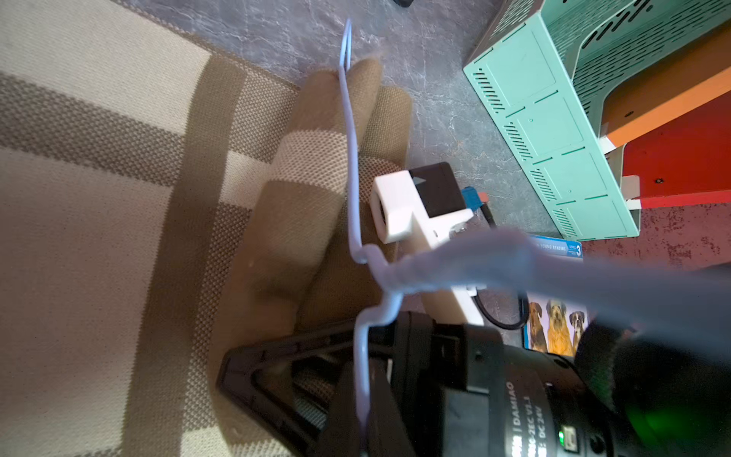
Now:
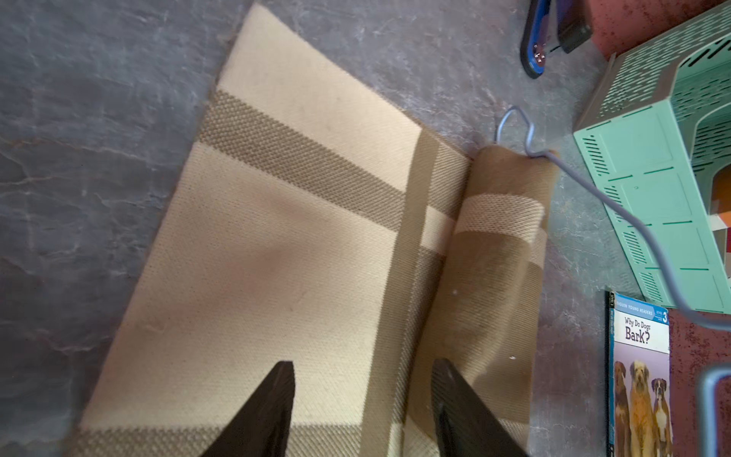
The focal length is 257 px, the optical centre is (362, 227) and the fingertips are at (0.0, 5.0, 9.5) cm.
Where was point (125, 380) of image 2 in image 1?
out of view
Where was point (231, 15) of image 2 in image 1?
out of view
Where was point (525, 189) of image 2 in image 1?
[335, 122]
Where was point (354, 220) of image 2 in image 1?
[80, 175]
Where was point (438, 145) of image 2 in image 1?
[245, 75]
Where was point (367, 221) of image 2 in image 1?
[110, 175]
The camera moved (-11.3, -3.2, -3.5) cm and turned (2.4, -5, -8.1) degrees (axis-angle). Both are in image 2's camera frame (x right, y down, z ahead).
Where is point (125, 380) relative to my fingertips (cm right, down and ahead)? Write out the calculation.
Match in image 1: out of view, so can't triangulate
Depth by eye ≈ 10.8 cm
Right of the camera ≈ -10.1 cm
Down from the camera ≈ 6.1 cm
Offset = (right, down, depth) - fingertips = (-10.1, 6.1, 10.8) - (0.0, 5.0, 9.5) = (-10.1, 1.1, 1.3) cm
Between the fingers? no
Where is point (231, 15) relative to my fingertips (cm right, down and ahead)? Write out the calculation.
Match in image 1: out of view, so can't triangulate
Depth by eye ≈ 15.1 cm
Right of the camera ≈ -7.8 cm
Down from the camera ≈ -11.7 cm
Offset = (right, down, depth) - fingertips = (-7.8, -11.7, 15.1) - (0.0, 5.0, 9.5) = (-7.8, -16.7, 5.6) cm
Between the fingers? no
